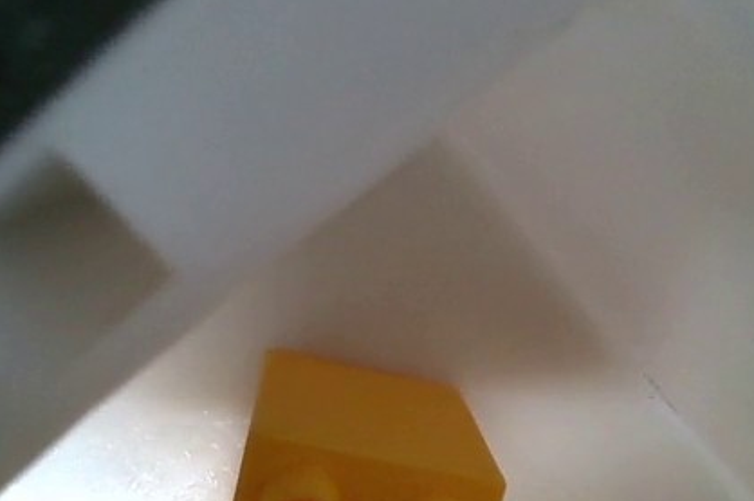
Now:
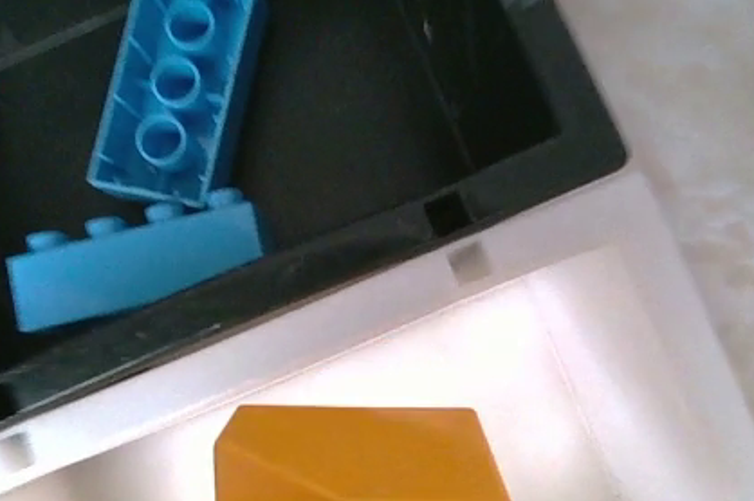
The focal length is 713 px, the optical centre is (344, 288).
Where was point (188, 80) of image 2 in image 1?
out of view
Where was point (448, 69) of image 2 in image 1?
out of view
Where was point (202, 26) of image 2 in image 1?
out of view
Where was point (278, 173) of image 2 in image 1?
out of view
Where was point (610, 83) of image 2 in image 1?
out of view
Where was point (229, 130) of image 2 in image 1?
out of view
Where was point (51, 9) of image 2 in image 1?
out of view
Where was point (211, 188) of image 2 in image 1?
out of view
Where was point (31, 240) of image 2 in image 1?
out of view
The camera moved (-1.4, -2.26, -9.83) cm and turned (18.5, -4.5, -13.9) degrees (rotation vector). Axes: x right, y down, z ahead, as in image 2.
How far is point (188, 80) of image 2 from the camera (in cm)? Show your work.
In image 1: out of view, so can't triangulate
Depth ≈ 19.3 cm
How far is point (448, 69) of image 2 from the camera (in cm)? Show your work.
In image 1: out of view, so can't triangulate
Depth ≈ 19.1 cm
